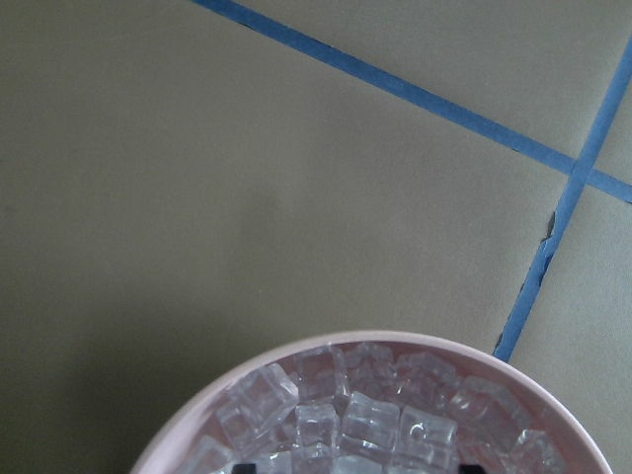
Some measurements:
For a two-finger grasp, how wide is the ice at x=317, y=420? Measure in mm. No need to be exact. 19 mm
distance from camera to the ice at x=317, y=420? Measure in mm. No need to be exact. 210 mm
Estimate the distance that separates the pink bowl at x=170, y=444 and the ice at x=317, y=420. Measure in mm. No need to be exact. 67 mm
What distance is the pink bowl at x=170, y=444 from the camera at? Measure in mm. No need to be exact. 173 mm
